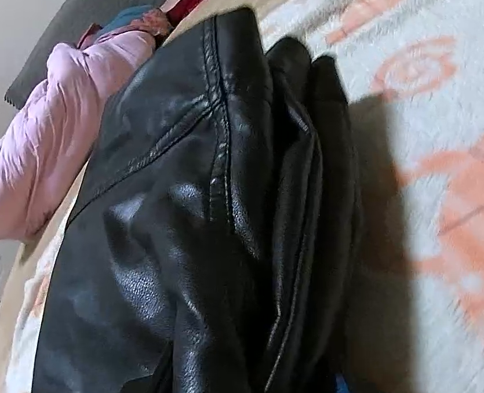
Between the black leather jacket seen at (198, 229) and point (253, 60), the one that lies farther from the camera is point (253, 60).
The camera sees point (327, 296) at a depth of 4.5 inches.
In camera coordinates, point (326, 149) has a depth of 6.1 inches.
Comparing how far point (82, 104) and point (151, 31) are from the camera, the nearer is point (82, 104).
Point (334, 383) appears at a camera distance of 3.7 inches.
Point (28, 139) sits 37.6 inches from the camera.
